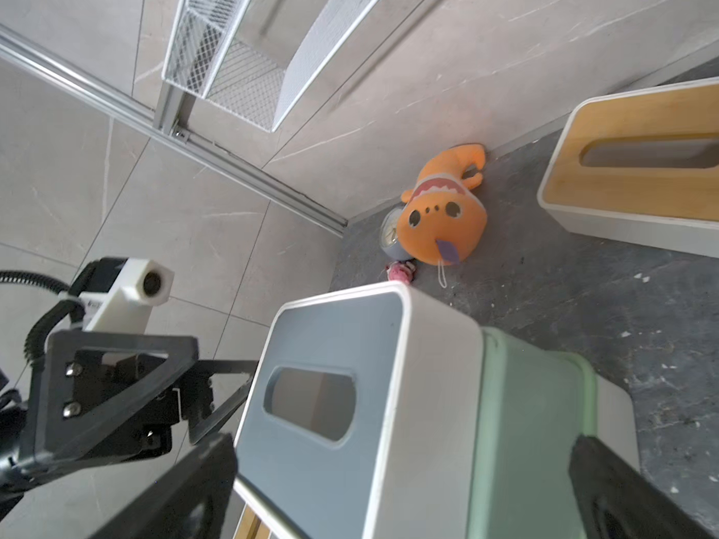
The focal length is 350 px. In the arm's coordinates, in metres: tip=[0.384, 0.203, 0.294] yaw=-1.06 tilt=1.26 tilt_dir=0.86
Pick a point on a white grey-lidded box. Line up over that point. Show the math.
White grey-lidded box: at (362, 496)
Where the gripper would land: (693, 505)
Offset right in the picture: about -0.068 m
Offset up in the picture: about -0.004 m
Picture right, in the arm's axes = (cos(yaw), sin(yaw)) = (cos(-1.06), sin(-1.06)) = (0.489, -0.872)
Picture up, in the arm's axes = (-sin(yaw), cos(yaw)) = (0.872, 0.489)
Move = offset right * picture right + offset up * picture up = -0.068 * (0.489, -0.872) + (-0.004) * (0.872, 0.489) = (-0.037, 0.057) m
Target = tip + move = (0.384, 0.203) + (-0.037, 0.057) = (0.347, 0.260) m
Length of the move = sqrt((-0.037)^2 + 0.057^2) = 0.068 m
Lined up before the move (within 0.02 m)? 0.068 >= 0.02, so no
